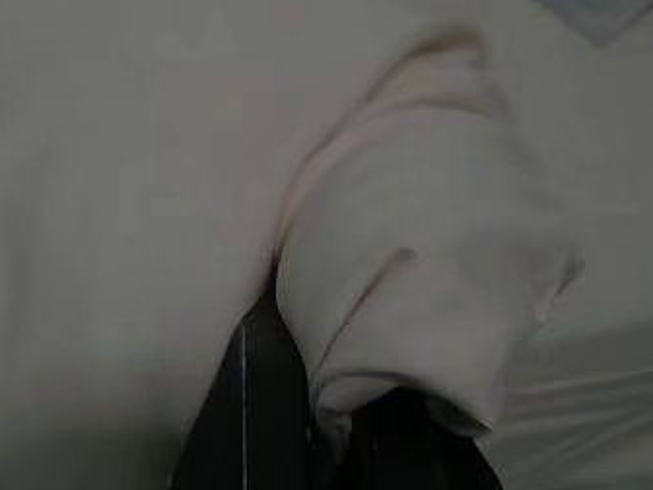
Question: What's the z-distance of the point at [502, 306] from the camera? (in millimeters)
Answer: 81 mm.

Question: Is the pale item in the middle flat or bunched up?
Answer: It is bunched up, with visible folds.

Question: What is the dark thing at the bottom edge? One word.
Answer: Gripper

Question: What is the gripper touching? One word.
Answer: Cloth

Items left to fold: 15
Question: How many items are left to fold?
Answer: There are 15 items left to fold.

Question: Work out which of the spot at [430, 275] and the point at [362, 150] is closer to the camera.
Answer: The spot at [430, 275].

